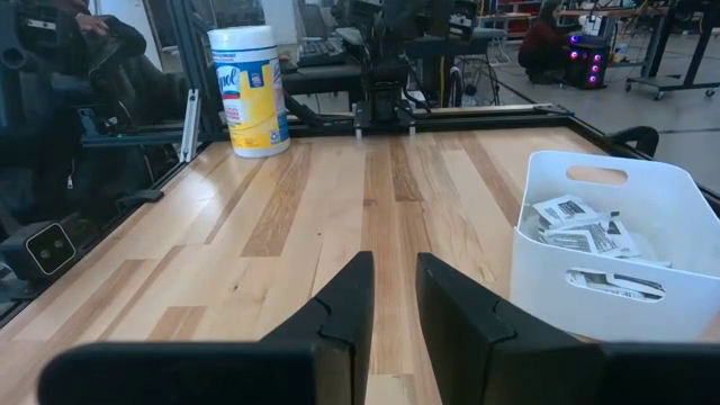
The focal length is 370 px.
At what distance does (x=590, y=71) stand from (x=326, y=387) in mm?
4238

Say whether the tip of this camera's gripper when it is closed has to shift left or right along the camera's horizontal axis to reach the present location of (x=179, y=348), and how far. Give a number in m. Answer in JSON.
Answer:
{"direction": "left", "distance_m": 0.029}

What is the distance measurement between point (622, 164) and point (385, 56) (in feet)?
1.334

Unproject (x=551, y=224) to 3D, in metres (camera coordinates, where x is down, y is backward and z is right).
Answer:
(0.022, -0.376, 0.193)

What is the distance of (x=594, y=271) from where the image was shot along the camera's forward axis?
253 mm

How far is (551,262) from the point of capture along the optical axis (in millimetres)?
266

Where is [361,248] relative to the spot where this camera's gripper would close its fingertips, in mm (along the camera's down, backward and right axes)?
(30, -289, -13)

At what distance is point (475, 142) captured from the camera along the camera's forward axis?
68.8 cm

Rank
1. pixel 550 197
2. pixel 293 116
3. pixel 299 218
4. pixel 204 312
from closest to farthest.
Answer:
pixel 204 312 < pixel 550 197 < pixel 299 218 < pixel 293 116

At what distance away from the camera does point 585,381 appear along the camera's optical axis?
0.038 metres

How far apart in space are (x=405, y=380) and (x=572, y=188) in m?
0.288

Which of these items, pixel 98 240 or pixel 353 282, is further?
pixel 98 240

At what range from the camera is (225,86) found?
555 mm

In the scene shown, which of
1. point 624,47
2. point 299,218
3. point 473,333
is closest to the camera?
point 473,333

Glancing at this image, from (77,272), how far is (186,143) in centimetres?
31.3

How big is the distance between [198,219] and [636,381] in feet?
1.588

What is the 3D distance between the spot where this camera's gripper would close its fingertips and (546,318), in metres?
0.239

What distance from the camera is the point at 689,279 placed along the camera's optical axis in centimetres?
22.9

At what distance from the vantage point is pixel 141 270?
0.372 meters

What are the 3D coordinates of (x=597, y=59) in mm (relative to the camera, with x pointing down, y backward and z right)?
(-1349, -3405, 2195)

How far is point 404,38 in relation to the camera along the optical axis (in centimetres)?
53.5

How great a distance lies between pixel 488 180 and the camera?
0.541 m

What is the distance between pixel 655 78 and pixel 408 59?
156.90 inches

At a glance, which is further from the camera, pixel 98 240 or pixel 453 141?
pixel 453 141

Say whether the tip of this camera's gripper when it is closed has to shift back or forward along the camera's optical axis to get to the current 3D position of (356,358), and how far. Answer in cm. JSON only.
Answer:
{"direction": "back", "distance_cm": 4.4}

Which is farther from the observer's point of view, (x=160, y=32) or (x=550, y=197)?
(x=160, y=32)

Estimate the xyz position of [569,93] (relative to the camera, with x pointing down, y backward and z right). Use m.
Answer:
(-1.074, -3.590, 2.031)
